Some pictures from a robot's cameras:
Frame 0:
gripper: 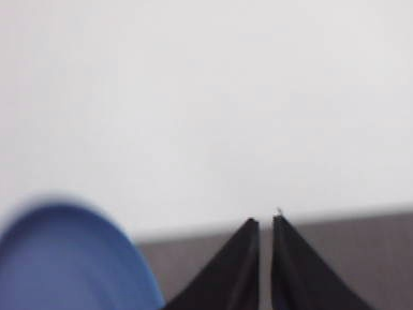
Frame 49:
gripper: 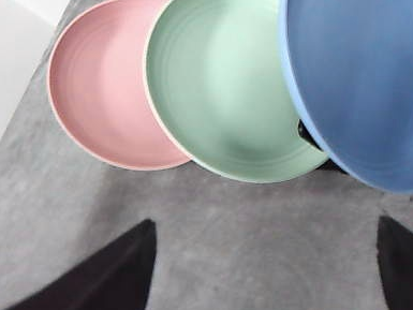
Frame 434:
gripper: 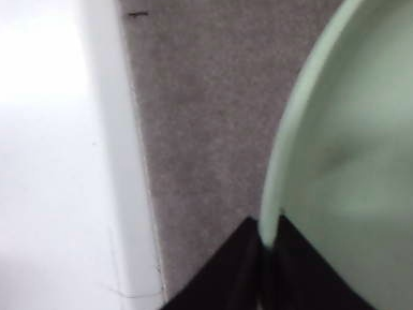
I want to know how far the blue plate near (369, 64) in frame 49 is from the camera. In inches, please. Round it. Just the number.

14

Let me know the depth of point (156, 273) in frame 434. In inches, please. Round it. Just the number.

9

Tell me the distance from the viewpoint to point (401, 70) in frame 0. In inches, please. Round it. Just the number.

26

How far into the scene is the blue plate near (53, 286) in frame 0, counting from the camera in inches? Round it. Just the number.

15

